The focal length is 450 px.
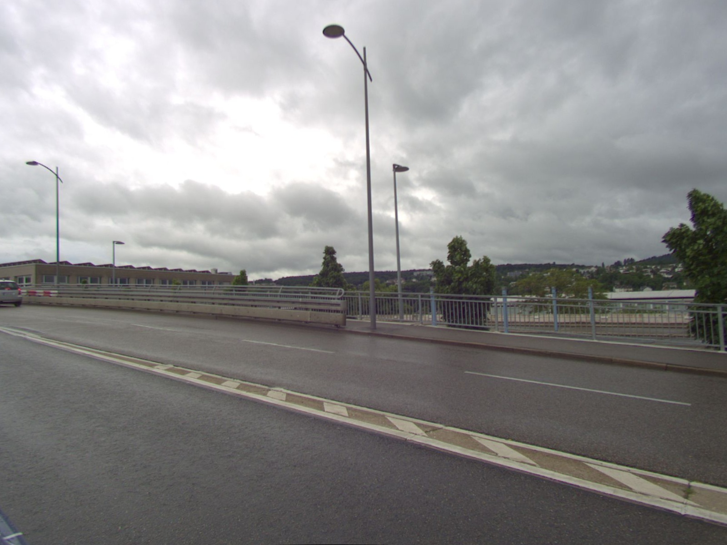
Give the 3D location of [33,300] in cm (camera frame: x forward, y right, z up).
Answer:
(2764, -2105, -177)

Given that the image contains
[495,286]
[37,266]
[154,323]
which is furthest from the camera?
[37,266]

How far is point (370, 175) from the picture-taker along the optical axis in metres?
13.9

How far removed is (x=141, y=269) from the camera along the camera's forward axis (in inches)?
3014

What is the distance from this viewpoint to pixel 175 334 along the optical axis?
41.9 ft

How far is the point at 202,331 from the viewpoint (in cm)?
1361

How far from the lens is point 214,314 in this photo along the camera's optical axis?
17.9 m

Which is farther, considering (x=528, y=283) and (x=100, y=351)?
(x=528, y=283)

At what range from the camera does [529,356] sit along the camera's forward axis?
33.6 feet

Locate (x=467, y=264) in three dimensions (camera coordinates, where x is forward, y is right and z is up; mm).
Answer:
(15168, 3414, 262)

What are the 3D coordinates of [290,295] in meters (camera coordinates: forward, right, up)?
(15.40, -2.51, -0.76)

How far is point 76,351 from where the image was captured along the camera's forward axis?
9094 millimetres

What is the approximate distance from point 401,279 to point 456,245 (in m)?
2.76

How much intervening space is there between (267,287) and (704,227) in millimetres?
12717

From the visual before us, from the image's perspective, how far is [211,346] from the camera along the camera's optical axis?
408 inches

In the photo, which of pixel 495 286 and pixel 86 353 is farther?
pixel 495 286

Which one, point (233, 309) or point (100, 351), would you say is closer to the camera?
point (100, 351)

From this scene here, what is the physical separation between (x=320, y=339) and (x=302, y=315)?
3.07 meters

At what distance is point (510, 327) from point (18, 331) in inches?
568

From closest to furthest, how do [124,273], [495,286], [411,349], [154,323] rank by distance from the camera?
[411,349] < [495,286] < [154,323] < [124,273]

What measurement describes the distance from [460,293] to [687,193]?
6.21 meters

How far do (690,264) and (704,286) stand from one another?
1.94ft

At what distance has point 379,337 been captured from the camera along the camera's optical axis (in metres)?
12.7
